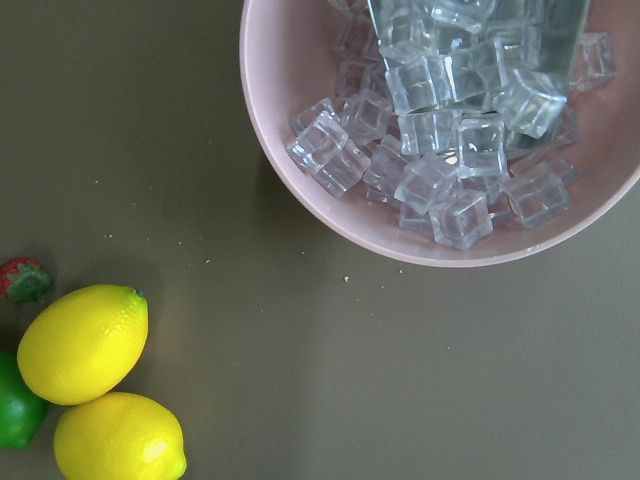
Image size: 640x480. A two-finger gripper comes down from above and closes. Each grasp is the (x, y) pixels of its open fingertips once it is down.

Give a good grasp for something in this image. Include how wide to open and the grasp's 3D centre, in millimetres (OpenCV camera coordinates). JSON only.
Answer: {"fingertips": [[59, 281], [122, 399]], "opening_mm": 90, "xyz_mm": [-155, 69, 310]}

